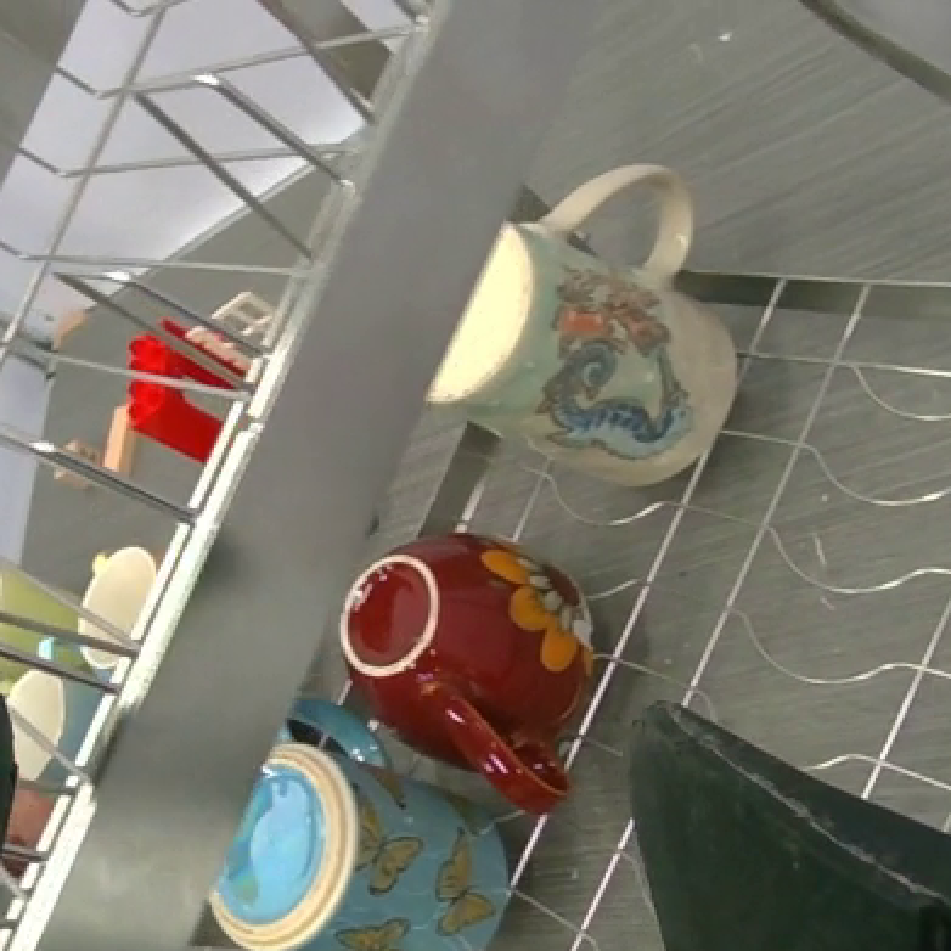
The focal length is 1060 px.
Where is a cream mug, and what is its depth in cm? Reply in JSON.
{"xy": [589, 363], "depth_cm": 40.9}
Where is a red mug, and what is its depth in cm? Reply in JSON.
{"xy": [460, 633], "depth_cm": 44.5}
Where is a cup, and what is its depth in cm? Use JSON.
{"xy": [361, 886], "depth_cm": 40.3}
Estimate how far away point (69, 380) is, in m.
1.044
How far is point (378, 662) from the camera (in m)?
0.460
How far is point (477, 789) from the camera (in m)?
0.566
